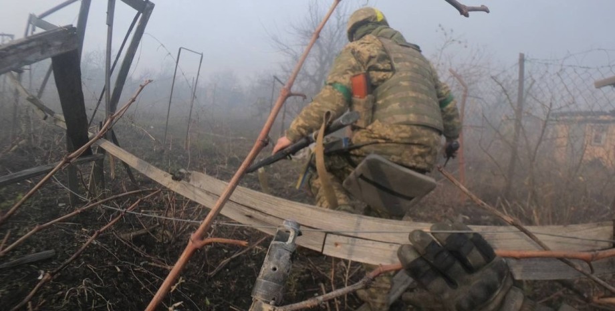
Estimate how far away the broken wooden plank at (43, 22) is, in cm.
321.9
